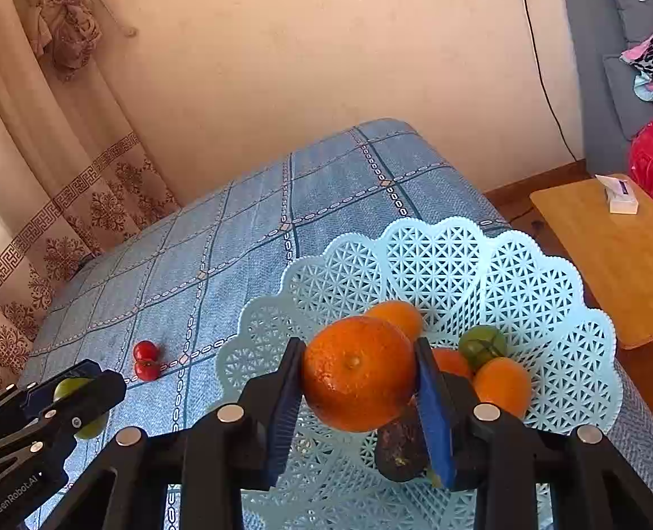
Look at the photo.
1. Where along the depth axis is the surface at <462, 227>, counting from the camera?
Somewhere near 21.9 centimetres.
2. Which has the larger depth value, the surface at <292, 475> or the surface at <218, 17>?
The surface at <218, 17>.
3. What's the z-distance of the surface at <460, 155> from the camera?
Around 124.0 centimetres.
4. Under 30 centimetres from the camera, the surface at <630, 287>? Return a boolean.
False
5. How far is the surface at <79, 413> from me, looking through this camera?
The depth is 12.6 centimetres.
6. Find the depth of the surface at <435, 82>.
It's roughly 106.7 centimetres from the lens.
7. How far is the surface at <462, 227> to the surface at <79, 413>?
The distance is about 25.0 centimetres.
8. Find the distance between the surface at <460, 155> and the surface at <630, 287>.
That's roughly 84.6 centimetres.
